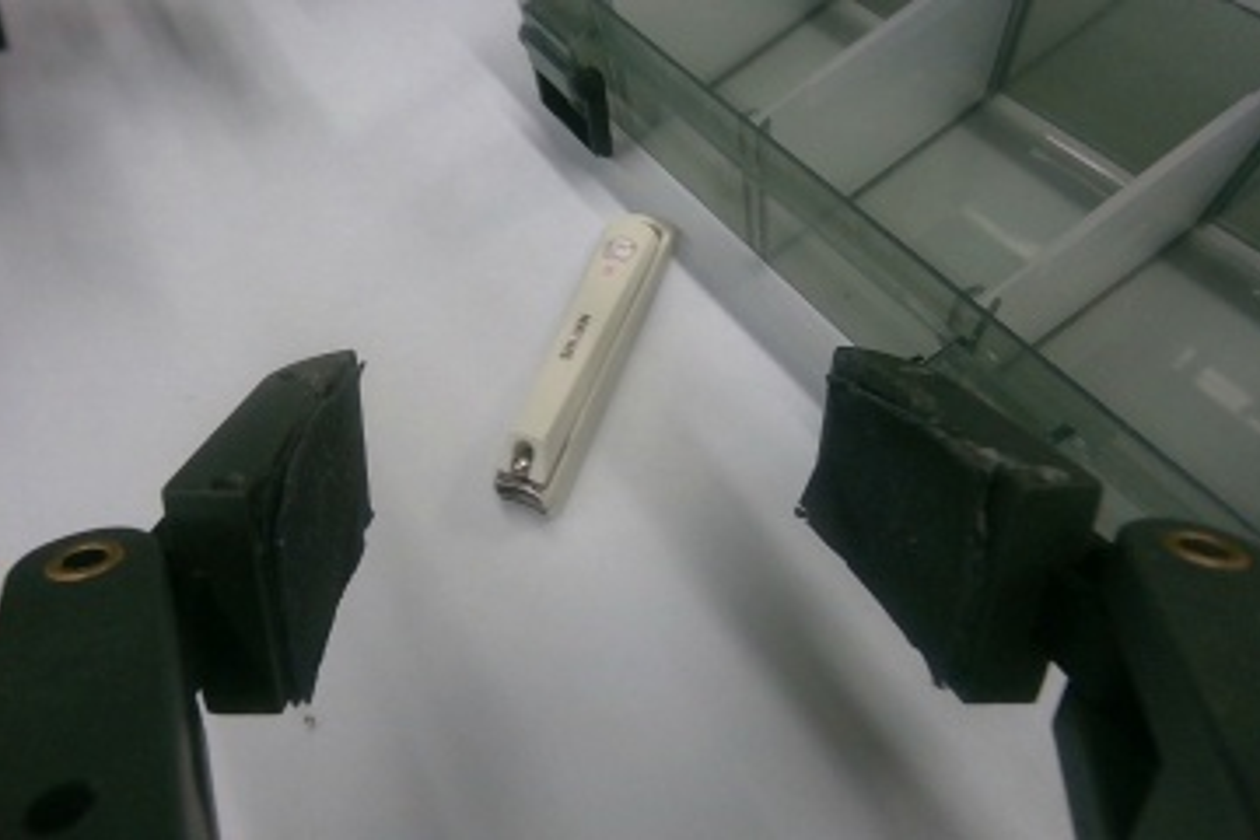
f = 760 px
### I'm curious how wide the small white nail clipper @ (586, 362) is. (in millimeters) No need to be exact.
15 millimeters

